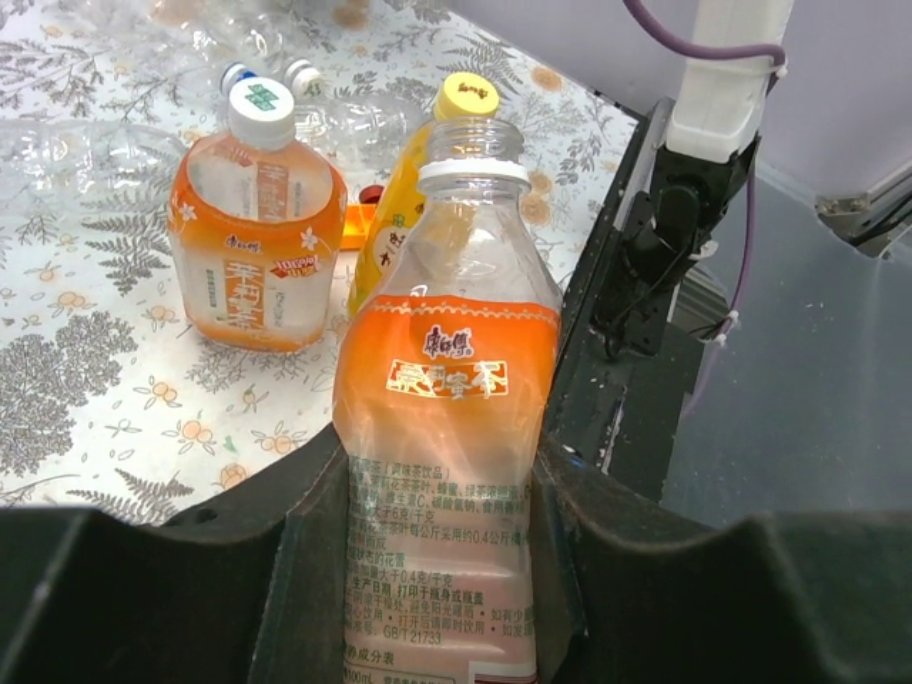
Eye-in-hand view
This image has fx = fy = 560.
Which object, the yellow bottle at (466, 93) or the orange-labelled bottle at (448, 355), has more distance to the camera? Answer: yellow bottle
In the real world, how wide is the white cap at (261, 103), in centimeters? Answer: 2.9
